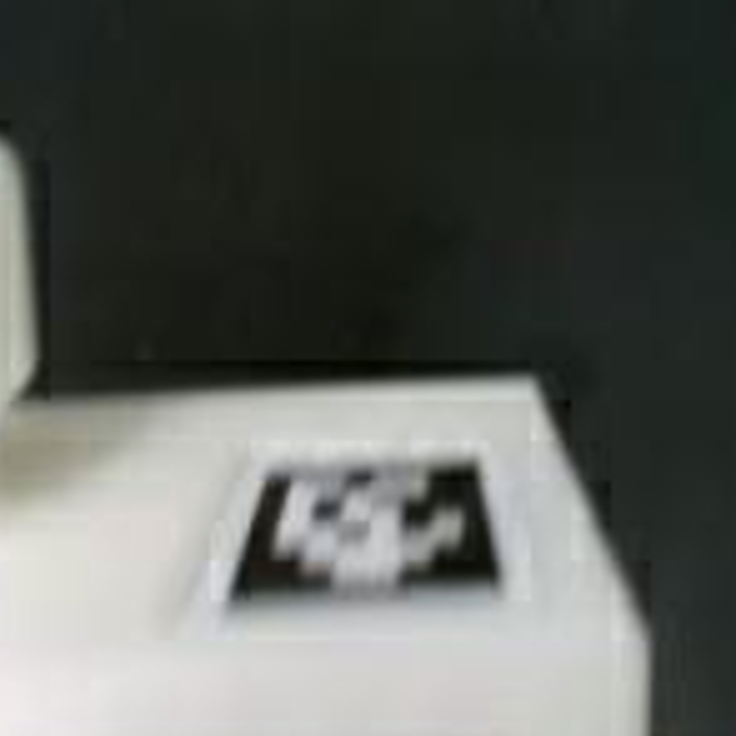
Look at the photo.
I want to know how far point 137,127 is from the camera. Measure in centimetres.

About 13.2 centimetres.

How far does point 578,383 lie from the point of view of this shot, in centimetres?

About 13.5 centimetres from the camera.

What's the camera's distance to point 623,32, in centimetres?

About 12.7 centimetres from the camera.

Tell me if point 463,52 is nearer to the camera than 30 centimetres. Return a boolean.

true

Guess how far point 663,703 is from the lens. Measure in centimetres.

Depth: 14.3 centimetres.

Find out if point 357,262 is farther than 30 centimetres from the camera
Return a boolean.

false

